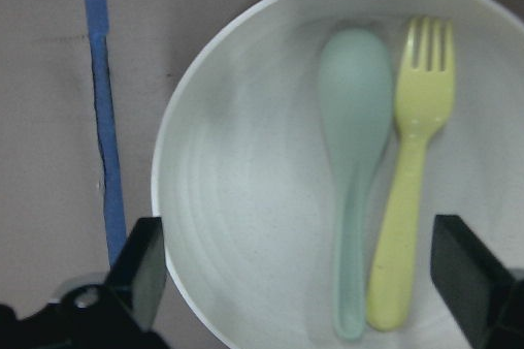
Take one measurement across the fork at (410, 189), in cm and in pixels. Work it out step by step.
Actual size ≈ 15.4 cm
Edges: (391, 329), (435, 18)
Apparent size = √((435 − 391)² + (329 − 18)²) = 314 px
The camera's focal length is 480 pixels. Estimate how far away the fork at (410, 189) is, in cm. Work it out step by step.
Distance = focal length × actual size ÷ apparent size = 480 × 15.4 ÷ 314 = 23.5 cm
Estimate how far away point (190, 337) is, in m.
0.266
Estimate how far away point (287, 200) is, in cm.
24.8
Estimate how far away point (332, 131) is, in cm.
22.7
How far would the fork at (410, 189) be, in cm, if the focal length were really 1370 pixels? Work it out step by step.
Distance = focal length × actual size ÷ apparent size = 1370 × 15.4 ÷ 314 = 67.2 cm
